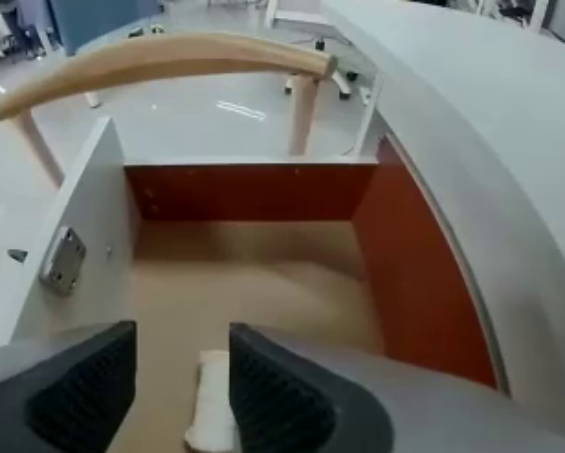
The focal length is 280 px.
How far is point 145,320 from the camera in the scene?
10.28 inches

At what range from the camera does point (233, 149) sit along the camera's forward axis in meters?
1.173

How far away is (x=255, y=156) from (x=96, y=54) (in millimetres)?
221

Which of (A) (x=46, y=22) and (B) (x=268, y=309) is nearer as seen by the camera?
(B) (x=268, y=309)

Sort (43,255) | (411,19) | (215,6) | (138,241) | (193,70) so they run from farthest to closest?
1. (215,6)
2. (138,241)
3. (193,70)
4. (411,19)
5. (43,255)

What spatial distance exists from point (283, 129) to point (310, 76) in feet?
3.522

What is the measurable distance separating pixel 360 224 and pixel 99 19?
154.8 cm

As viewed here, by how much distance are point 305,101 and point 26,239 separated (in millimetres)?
1159

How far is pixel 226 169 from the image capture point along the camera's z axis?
276mm

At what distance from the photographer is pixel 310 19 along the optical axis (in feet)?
3.718

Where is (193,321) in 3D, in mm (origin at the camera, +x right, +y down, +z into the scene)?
(-86, 100, 271)

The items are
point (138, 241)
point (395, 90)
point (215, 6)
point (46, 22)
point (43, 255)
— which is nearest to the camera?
point (43, 255)

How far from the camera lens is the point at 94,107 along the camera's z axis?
1.323m

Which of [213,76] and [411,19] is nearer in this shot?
[411,19]

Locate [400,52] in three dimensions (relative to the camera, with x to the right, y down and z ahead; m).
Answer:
(0.061, -0.078, 0.120)

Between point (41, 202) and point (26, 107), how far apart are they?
1022mm

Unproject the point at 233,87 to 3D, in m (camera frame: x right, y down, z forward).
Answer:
(-0.249, -0.819, 1.503)

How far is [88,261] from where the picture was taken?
0.181m

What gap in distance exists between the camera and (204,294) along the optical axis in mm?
290

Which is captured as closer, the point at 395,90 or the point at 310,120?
the point at 395,90

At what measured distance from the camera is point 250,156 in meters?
0.280

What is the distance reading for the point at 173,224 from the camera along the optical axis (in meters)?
0.333

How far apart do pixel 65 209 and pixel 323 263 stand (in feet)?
0.896
